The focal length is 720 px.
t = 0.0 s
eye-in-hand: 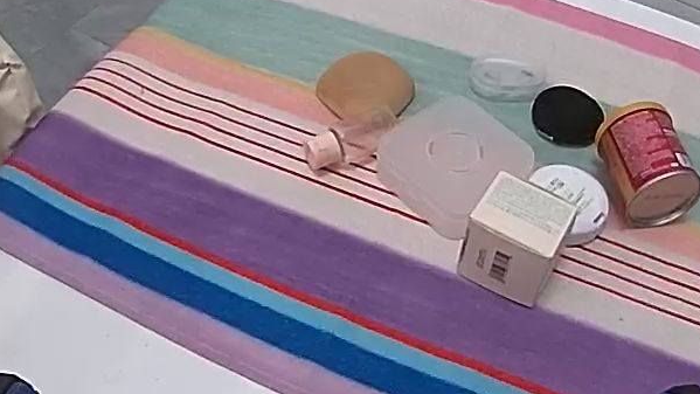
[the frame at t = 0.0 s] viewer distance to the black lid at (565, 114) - 50.1 cm
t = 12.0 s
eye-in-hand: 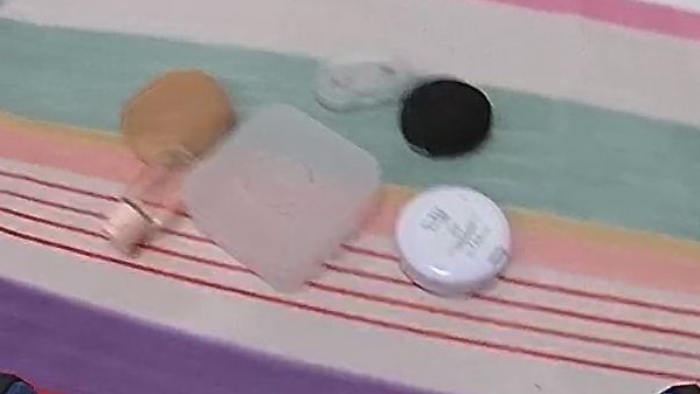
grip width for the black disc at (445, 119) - 5.3 cm
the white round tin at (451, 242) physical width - 5.8 cm
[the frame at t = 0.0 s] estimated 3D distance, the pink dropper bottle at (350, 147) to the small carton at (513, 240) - 15.0 cm
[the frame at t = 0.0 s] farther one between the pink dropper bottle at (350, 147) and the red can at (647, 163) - the pink dropper bottle
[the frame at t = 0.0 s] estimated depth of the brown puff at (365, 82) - 51.0 cm
